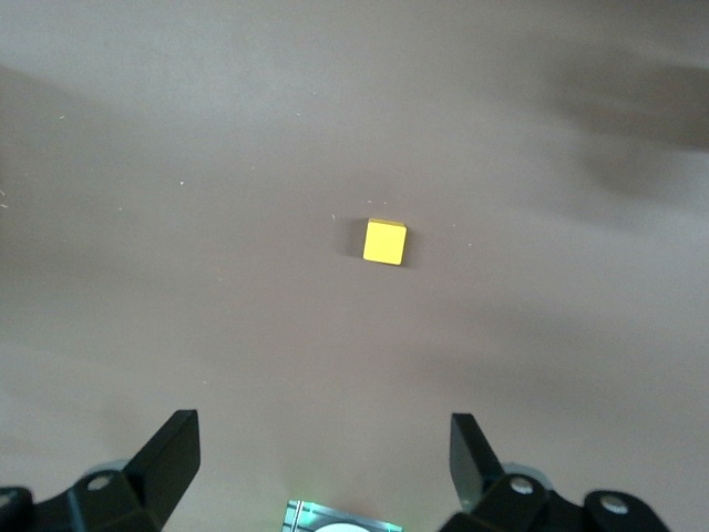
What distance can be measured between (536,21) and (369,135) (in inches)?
9.78

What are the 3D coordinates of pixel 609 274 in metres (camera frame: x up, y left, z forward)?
(-0.009, -0.351, 0.592)

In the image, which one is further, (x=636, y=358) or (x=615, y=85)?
(x=636, y=358)

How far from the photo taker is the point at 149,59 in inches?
22.49

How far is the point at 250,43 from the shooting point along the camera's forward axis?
21.97 inches

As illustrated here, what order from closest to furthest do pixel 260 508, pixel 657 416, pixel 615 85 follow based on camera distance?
1. pixel 615 85
2. pixel 657 416
3. pixel 260 508

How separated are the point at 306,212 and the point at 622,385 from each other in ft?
1.726

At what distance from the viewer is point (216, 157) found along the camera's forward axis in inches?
23.40

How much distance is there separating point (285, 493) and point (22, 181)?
63.1 centimetres

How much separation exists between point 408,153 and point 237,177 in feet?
0.782

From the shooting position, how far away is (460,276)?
1.995 ft

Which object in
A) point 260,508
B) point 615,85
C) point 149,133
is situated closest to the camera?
point 615,85

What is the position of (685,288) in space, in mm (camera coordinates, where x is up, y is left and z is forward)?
(-29, -455, 589)

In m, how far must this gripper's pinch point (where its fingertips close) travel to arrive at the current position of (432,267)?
0.463

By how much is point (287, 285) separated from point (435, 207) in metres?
0.240

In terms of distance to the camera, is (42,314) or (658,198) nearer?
(658,198)

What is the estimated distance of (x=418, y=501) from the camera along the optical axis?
2.281 ft

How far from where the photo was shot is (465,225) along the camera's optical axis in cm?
59.2

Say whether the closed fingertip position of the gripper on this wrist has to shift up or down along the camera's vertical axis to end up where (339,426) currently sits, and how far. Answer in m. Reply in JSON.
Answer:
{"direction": "down", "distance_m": 0.190}

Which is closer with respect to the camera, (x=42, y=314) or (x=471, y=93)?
(x=471, y=93)

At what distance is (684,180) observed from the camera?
0.557 m

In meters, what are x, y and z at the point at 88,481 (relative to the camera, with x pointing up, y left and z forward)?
(-0.053, 0.067, 0.106)

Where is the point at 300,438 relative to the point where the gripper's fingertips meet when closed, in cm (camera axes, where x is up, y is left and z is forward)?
(-21.4, 8.0, 52.1)

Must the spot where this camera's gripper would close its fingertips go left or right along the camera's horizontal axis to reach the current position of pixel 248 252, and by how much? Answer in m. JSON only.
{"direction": "left", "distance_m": 0.147}

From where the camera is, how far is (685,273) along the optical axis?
584mm

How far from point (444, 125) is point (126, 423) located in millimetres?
681

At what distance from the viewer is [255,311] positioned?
2.105ft
